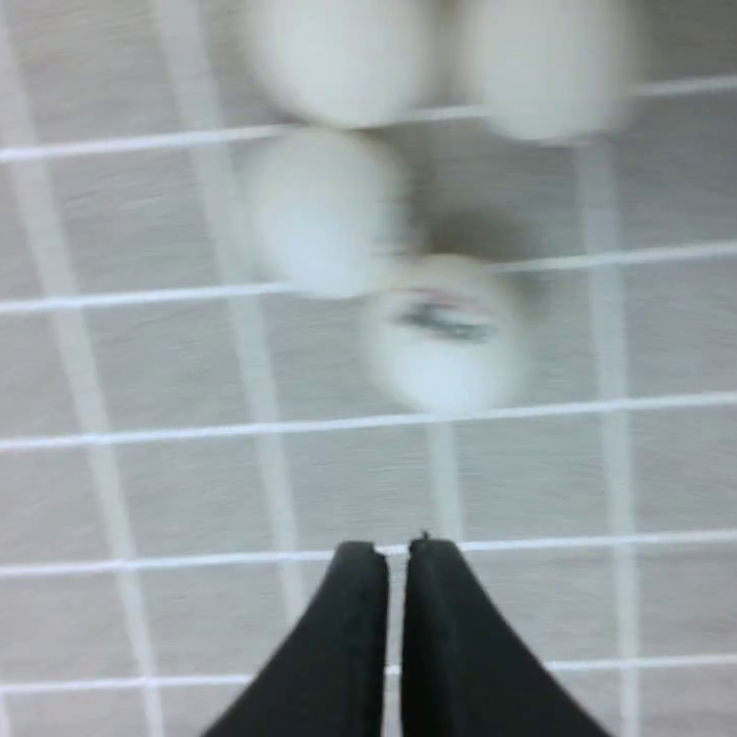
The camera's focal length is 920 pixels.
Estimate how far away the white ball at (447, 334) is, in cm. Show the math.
Physical size ≈ 3.7 cm
Edge pixels: (365, 341), (526, 329)
Size in pixels = √((526 - 365)² + (341 - 329)²) = 161 px
Depth = focal length · physical size / size in pixels = 920 · 3.7 / 161 = 21.1 cm
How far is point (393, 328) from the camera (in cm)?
21.2
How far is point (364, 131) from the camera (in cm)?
20.6
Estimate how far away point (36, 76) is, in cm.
22.8
